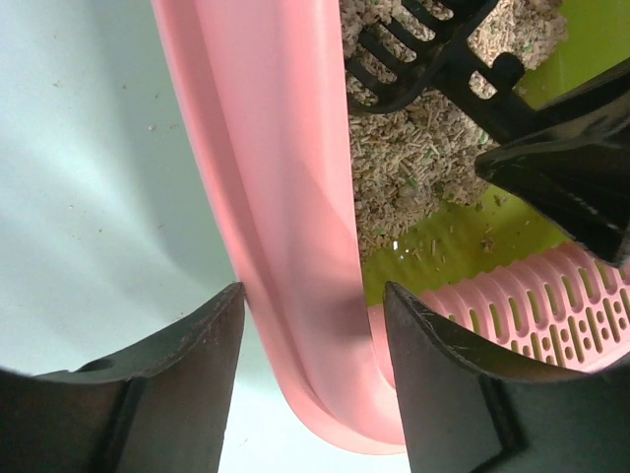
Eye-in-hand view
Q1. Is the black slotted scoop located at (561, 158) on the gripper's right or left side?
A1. Right, that's it.

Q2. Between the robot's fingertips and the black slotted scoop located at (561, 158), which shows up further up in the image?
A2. The black slotted scoop located at (561, 158) is further up in the image.

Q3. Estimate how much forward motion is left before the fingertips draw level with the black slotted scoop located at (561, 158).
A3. Roughly 4 cm.

